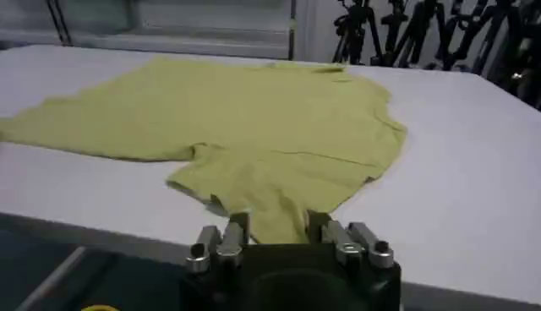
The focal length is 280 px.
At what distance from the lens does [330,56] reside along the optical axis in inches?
62.93
